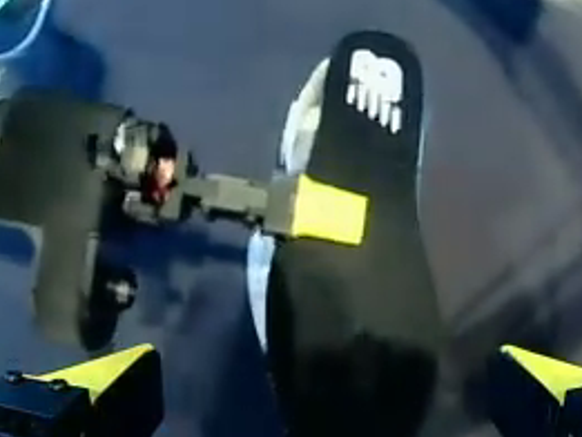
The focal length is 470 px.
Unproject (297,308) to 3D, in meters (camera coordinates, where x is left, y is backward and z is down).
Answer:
(-0.003, -0.221, 0.043)

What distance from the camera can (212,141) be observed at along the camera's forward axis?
0.497 m

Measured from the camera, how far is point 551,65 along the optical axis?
20.86 inches

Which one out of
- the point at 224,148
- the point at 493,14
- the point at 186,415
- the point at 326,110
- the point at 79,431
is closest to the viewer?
the point at 79,431

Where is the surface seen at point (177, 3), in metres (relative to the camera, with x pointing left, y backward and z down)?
(0.146, -0.532, -0.264)

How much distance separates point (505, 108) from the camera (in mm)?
515

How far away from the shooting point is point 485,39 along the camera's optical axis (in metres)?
0.534

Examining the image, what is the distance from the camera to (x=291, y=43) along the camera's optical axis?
524 mm

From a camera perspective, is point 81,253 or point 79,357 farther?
point 79,357

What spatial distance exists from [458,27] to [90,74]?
18.13 inches

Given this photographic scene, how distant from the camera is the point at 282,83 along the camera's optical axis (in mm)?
512

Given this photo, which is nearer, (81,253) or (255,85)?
(81,253)

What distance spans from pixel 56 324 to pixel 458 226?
16.24 inches

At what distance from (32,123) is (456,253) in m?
0.419

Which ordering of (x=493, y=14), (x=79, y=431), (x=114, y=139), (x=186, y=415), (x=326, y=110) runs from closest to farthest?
(x=79, y=431), (x=114, y=139), (x=326, y=110), (x=186, y=415), (x=493, y=14)

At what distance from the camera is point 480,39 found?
533 mm

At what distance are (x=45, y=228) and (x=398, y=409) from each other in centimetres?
18.5

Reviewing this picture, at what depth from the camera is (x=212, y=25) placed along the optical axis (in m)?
0.527

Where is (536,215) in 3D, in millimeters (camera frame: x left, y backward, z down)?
(-280, -489, 0)

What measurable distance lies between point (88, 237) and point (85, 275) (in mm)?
16

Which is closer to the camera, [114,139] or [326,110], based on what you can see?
[114,139]

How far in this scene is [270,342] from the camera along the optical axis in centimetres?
22.3

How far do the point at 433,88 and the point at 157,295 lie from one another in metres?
0.384
